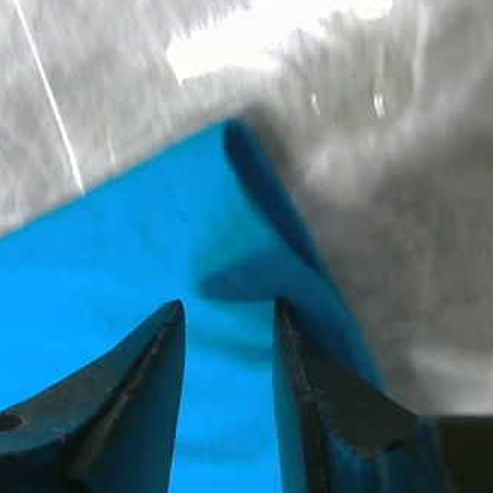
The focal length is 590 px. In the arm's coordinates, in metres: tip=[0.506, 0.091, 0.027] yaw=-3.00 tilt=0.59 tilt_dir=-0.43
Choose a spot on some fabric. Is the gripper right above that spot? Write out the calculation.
Fabric: at (200, 227)
Going straight down, the gripper lands at: (242, 299)
Offset right in the image: about -0.012 m
Offset up in the image: about 0.019 m
Image right, in the arm's axes = (cos(yaw), sin(yaw)) = (cos(-3.00), sin(-3.00)) = (-0.990, -0.141)
Image up, in the arm's axes = (-sin(yaw), cos(yaw)) = (0.141, -0.990)
Move = offset right * image right + offset up * image up = -0.012 * (-0.990, -0.141) + 0.019 * (0.141, -0.990) = (0.015, -0.017) m
Target = tip + move = (0.506, 0.091) + (0.015, -0.017) = (0.521, 0.074) m
Length of the move = sqrt(0.015^2 + (-0.017)^2) = 0.023 m
Lined up (within 0.02 m)? 0.023 >= 0.02, so no
